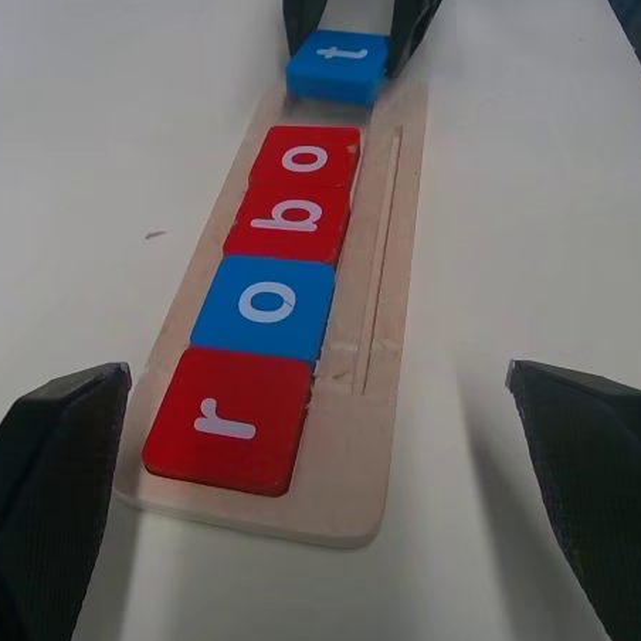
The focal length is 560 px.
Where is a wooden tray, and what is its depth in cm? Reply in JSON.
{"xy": [333, 504], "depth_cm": 10.5}
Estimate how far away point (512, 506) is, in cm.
11.1
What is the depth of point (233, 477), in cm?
10.2
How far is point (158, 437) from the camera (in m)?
0.108
